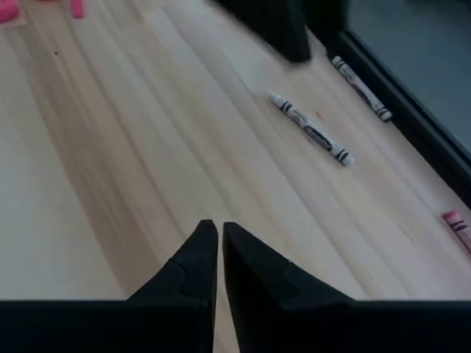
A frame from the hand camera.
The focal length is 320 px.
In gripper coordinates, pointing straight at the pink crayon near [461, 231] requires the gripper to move down.
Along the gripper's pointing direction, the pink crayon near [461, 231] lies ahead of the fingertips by 0.123 meters.
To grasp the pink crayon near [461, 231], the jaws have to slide right.
